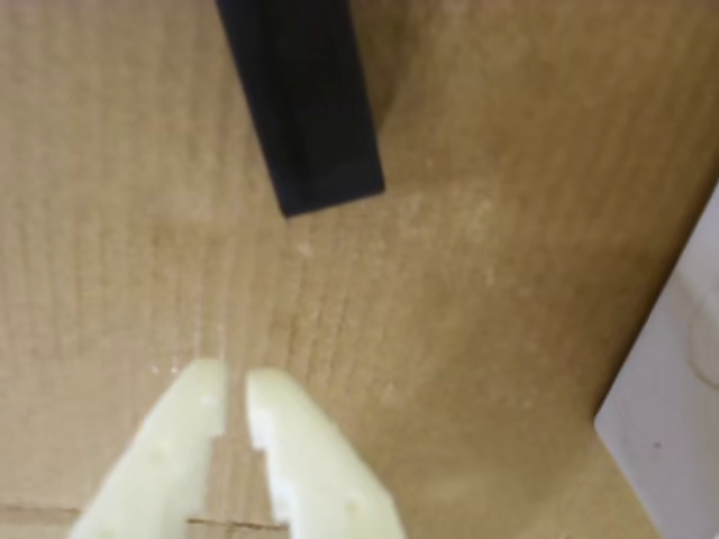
Tell me the distance from the camera to the blue-and-white card. Round it. Don't guess: give "not visible" if it isn't shown.
not visible
For this photo, is the block or the spot at pixel (324, 253) closer to the camera? Don't guess: give "not visible" if it isn't shown.
The block.
Where along the depth axis is the spot at pixel (593, 240), counting from the camera? Round it.
15 centimetres.
Estimate the distance from the camera to the spot at pixel (98, 332). Round it.
16 centimetres.
